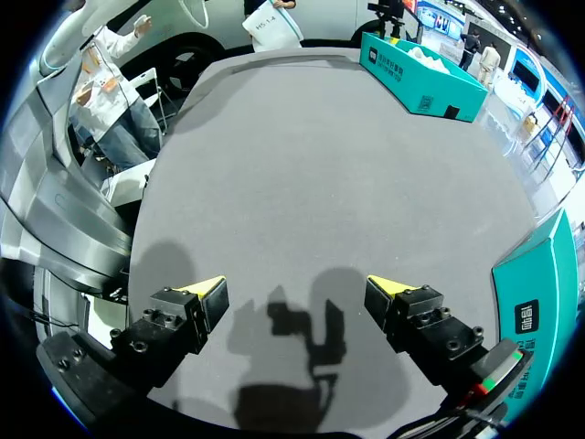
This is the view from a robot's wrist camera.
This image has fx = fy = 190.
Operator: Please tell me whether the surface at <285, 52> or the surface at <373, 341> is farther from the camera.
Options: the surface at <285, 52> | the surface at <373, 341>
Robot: the surface at <285, 52>
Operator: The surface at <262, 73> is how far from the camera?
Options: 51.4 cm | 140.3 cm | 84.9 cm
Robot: 51.4 cm
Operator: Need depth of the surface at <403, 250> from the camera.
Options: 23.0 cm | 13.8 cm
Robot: 23.0 cm
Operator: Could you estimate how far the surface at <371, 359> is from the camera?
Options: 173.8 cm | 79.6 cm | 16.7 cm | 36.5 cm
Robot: 16.7 cm
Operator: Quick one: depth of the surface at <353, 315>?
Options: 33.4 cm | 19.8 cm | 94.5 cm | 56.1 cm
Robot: 19.8 cm
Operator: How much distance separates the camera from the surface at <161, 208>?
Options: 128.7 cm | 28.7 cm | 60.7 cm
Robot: 28.7 cm
